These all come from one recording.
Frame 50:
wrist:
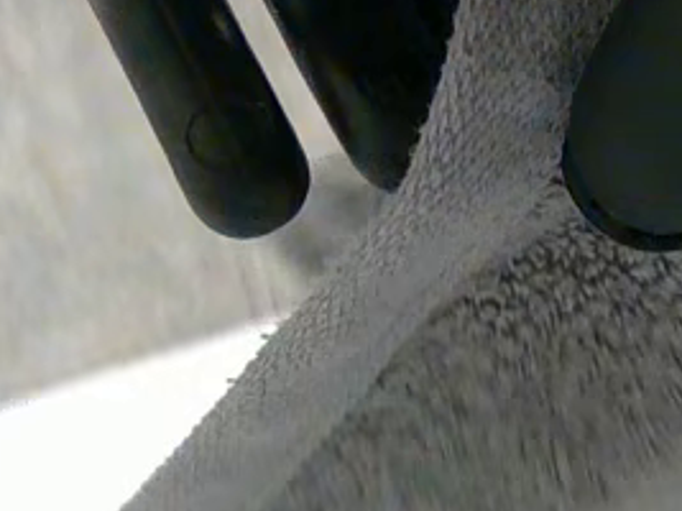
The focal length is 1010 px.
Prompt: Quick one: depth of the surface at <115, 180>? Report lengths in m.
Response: Approx. 0.675 m

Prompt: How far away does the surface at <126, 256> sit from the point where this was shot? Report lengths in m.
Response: Approx. 0.689 m

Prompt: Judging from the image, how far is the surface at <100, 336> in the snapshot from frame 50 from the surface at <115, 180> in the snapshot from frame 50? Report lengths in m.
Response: Approx. 0.104 m

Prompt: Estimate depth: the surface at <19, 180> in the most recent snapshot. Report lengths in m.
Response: Approx. 0.657 m

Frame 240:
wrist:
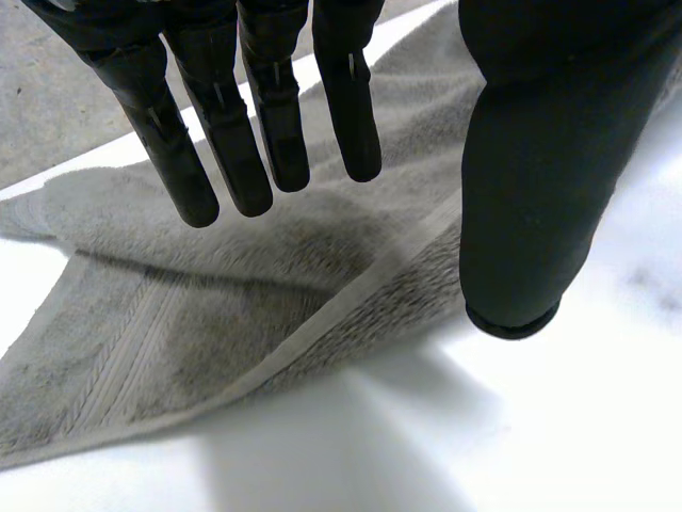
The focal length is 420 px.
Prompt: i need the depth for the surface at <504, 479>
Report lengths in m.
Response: Approx. 0.198 m

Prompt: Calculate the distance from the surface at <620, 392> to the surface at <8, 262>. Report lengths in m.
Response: Approx. 0.507 m

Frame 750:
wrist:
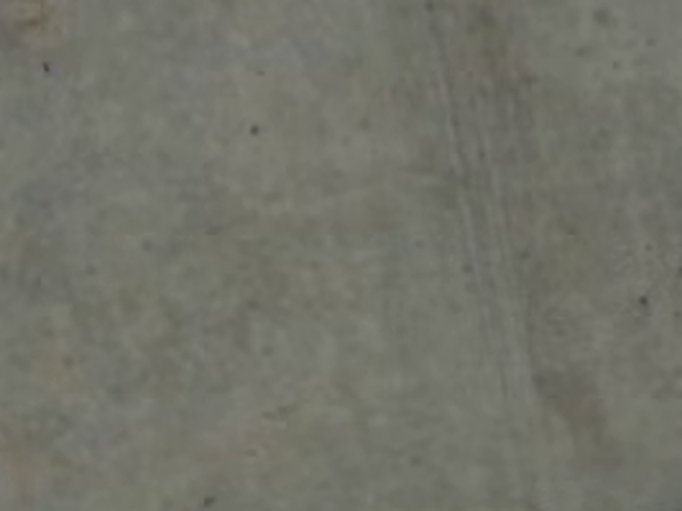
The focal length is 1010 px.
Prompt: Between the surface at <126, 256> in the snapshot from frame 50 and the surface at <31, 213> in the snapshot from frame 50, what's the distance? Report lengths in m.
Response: Approx. 0.063 m

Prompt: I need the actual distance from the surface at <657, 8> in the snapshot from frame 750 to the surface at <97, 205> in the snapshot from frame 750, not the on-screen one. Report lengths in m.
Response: Approx. 0.390 m

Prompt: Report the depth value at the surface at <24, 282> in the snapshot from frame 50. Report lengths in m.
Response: Approx. 0.674 m

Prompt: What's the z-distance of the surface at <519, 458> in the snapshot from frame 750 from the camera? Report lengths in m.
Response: Approx. 0.669 m

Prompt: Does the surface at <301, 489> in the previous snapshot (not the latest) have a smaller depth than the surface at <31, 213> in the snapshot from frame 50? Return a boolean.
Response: True

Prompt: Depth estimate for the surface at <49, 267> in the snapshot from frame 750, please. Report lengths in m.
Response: Approx. 0.626 m

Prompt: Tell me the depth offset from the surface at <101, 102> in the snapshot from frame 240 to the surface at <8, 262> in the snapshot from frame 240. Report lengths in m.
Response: Approx. -0.192 m

